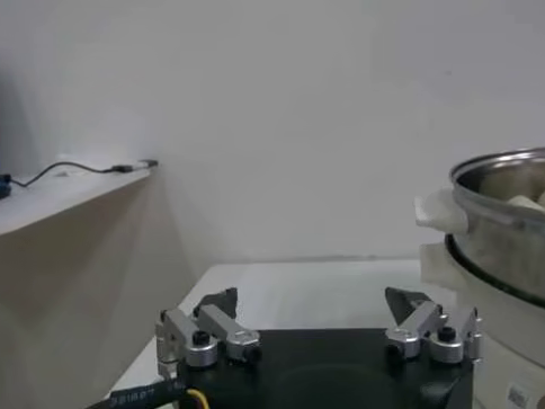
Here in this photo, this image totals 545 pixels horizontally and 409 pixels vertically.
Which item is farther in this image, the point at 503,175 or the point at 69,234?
the point at 69,234

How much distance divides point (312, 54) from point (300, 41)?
0.099 feet

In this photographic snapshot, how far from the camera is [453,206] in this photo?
333mm

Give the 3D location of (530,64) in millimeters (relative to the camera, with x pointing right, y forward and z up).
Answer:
(405, 554, 219)

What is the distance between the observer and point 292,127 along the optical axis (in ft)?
2.171

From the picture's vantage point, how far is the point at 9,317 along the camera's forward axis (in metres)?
0.899

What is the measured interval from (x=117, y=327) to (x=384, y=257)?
0.611m

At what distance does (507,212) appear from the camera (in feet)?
0.867

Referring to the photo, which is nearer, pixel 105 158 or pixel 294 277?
pixel 294 277

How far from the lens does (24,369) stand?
938 mm

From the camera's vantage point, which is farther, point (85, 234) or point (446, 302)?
point (85, 234)

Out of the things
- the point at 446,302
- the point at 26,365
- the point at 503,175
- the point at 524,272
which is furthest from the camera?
the point at 26,365

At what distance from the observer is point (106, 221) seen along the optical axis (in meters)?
0.784

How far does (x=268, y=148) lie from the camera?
2.230 ft

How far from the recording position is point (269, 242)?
72.9cm

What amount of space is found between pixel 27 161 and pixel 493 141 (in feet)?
2.945

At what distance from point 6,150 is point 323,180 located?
0.661 metres

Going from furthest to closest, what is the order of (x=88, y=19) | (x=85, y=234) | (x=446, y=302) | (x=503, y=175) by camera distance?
(x=85, y=234) → (x=88, y=19) → (x=446, y=302) → (x=503, y=175)

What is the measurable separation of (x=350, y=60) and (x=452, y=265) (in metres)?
0.403

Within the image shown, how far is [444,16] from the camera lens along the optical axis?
563 mm

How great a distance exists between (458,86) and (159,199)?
584mm

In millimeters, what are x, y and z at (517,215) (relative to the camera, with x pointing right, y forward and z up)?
(178, 257, -8)

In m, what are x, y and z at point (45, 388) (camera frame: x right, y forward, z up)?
(-0.566, 0.945, -0.459)
